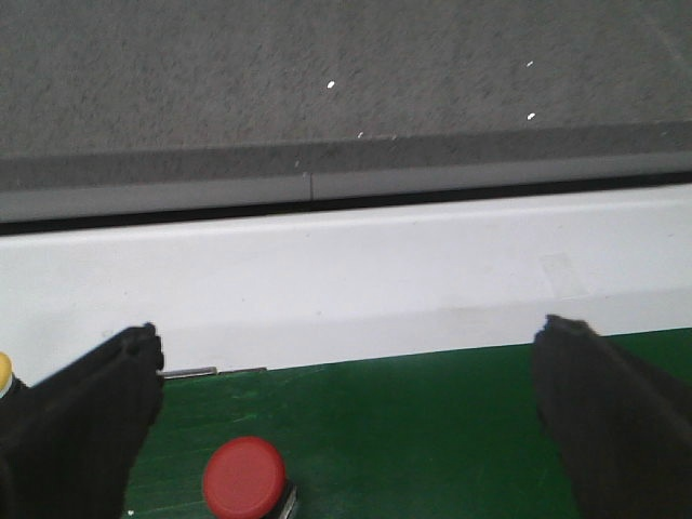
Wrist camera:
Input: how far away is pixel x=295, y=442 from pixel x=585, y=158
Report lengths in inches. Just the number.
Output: 14.9
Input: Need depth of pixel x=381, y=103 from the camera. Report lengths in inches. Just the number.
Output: 19.6
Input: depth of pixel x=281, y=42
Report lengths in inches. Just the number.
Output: 22.1
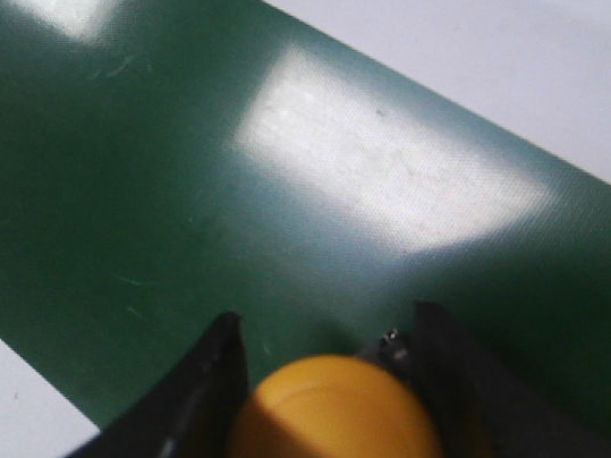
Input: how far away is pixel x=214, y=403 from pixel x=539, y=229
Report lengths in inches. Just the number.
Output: 4.2
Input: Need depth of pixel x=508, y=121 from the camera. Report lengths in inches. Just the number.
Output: 9.1
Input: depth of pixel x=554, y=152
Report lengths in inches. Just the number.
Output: 8.9
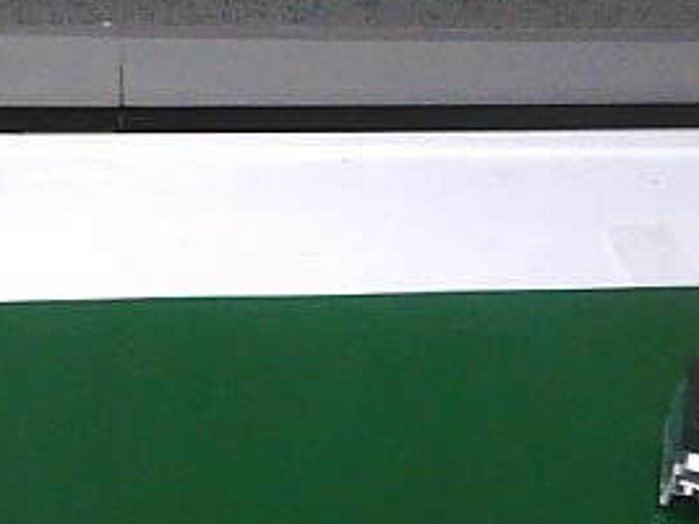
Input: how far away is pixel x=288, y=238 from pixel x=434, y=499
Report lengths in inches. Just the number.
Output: 8.4
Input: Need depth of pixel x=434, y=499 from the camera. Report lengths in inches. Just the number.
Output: 14.0
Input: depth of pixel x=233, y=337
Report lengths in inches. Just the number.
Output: 15.7
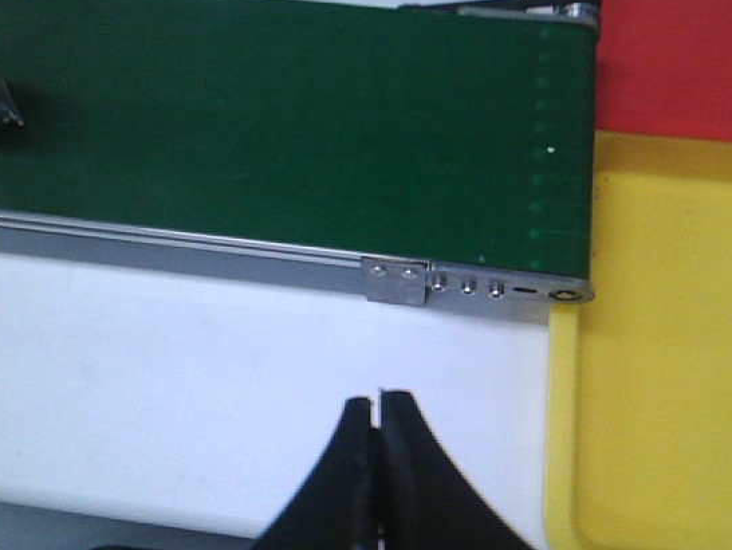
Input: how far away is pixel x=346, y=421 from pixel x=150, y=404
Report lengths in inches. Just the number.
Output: 11.7
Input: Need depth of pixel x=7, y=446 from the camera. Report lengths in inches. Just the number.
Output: 14.4
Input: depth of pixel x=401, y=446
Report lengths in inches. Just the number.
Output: 3.7
